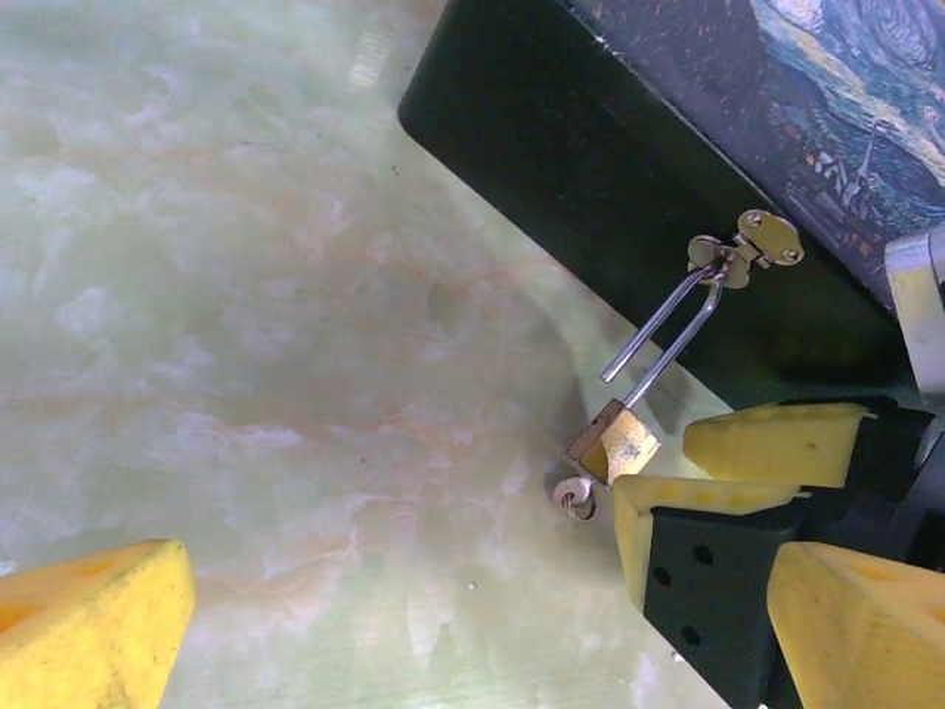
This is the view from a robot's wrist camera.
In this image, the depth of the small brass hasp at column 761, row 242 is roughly 17.6 cm.
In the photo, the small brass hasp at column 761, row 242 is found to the right of the gripper.
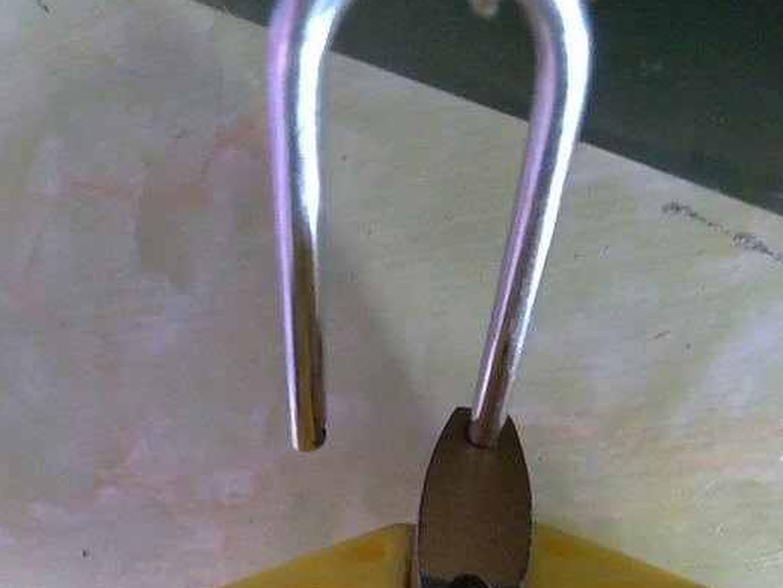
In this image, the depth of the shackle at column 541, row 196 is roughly 6.3 cm.
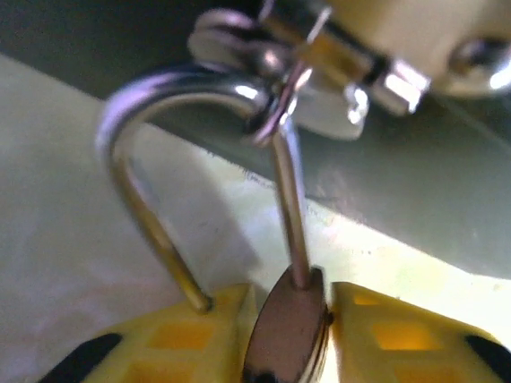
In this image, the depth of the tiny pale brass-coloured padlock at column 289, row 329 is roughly 7.7 cm.
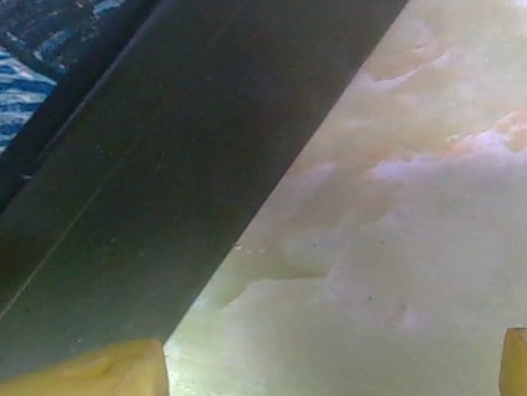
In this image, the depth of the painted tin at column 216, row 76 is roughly 9.9 cm.
